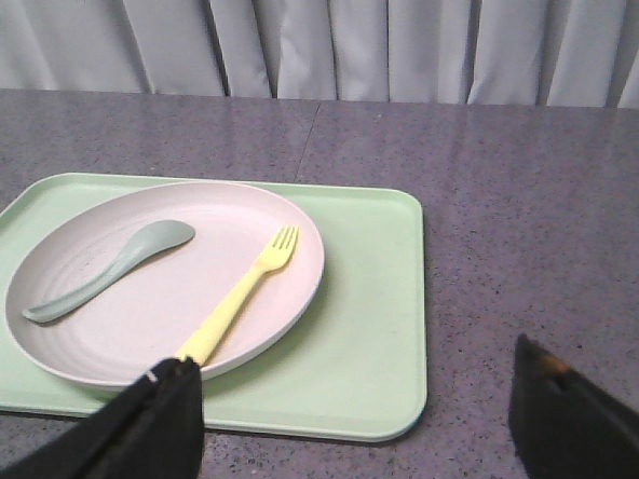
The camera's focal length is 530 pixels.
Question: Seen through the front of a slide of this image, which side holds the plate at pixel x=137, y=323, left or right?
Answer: left

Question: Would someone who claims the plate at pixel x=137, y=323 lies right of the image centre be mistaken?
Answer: yes

